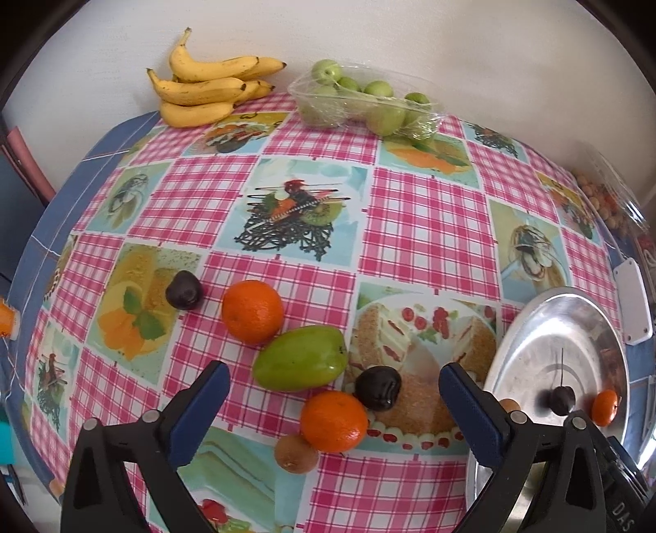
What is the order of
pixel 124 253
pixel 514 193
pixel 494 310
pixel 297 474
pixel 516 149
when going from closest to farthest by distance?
pixel 297 474, pixel 494 310, pixel 124 253, pixel 514 193, pixel 516 149

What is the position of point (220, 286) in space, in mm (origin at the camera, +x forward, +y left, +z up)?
(183, 87, 2)

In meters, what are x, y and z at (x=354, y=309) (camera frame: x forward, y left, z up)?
(0.176, -0.015, -0.015)

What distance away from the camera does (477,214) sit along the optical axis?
21.5cm

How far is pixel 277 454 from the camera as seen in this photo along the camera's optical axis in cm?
12.0

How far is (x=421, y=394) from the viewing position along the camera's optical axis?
0.15m

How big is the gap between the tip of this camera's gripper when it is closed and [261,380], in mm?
44

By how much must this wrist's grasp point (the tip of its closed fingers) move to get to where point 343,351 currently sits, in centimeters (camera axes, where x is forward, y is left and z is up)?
(1.1, -0.7, -0.1)

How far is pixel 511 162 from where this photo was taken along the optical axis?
0.27 meters

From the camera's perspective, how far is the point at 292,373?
0.13 m

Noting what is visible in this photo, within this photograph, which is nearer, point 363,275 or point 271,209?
point 363,275

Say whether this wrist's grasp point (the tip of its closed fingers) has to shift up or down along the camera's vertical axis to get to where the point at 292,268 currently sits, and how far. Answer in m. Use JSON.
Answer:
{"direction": "up", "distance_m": 0.050}

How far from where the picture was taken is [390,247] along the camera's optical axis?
199 millimetres

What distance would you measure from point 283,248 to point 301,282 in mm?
34

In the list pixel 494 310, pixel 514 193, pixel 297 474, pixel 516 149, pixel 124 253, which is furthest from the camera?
pixel 516 149

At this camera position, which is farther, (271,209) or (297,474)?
(271,209)

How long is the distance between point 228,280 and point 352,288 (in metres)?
0.10

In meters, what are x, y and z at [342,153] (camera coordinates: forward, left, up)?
(0.243, -0.011, 0.145)

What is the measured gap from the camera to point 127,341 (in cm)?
16.2

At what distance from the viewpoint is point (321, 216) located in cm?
21.0

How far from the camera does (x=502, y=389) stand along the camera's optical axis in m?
0.15

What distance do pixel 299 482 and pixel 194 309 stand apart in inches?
5.83

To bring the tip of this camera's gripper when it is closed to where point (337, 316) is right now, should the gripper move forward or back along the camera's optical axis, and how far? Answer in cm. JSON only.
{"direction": "forward", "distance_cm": 4.4}

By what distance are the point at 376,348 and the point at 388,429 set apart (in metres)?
0.06

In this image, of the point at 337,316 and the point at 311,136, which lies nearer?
the point at 337,316

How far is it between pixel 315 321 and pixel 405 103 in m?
0.25

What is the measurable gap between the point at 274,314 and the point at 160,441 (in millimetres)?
100
